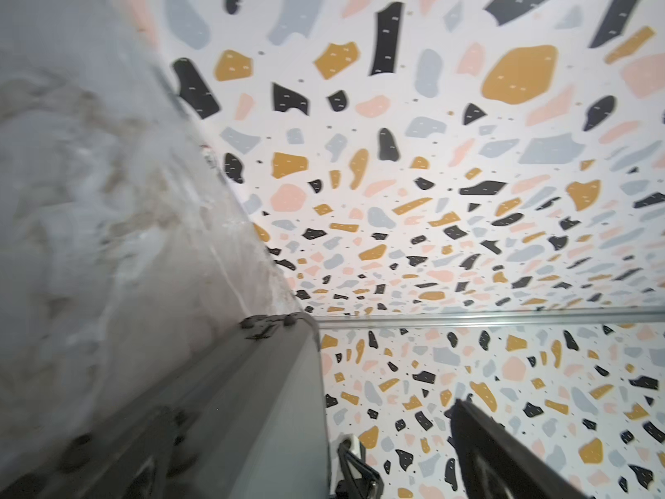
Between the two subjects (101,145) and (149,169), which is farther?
(149,169)

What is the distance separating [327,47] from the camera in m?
0.26

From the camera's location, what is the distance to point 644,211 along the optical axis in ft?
1.51

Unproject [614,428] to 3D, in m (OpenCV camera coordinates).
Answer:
(0.651, 0.388, 0.679)

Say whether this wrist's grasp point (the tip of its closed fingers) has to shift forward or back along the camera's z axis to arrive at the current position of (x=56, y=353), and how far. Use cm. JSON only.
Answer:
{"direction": "forward", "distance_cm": 4.6}

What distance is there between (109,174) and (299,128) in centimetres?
20.2

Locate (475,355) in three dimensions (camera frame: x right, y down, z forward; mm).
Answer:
(379, 267, 770)

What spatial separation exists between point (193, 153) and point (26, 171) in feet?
0.51

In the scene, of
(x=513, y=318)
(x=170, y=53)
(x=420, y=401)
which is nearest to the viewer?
(x=170, y=53)

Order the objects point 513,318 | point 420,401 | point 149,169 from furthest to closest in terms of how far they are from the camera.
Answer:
1. point 513,318
2. point 420,401
3. point 149,169

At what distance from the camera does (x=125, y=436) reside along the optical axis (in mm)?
70

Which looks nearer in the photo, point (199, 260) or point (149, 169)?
point (149, 169)

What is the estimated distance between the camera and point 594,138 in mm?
347

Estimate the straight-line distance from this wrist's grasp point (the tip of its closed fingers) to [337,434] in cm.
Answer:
73.2

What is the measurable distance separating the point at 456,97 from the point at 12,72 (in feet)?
1.10

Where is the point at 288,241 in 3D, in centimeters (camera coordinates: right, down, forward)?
(-8.3, -1.3, 51.0)

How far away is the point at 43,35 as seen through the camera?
145 mm

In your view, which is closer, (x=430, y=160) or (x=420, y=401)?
(x=430, y=160)

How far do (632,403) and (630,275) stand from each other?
0.31m

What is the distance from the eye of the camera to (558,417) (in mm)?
698

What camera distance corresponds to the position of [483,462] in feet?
0.26

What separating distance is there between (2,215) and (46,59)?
86 mm

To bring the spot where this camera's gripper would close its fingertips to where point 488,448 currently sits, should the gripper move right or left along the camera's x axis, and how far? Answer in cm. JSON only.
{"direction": "right", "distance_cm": 4.8}

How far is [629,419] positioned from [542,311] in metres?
0.27

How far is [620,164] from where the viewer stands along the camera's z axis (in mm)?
380

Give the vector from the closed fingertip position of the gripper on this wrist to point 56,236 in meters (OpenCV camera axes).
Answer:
(-0.146, -0.061, 0.051)

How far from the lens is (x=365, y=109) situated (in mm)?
310
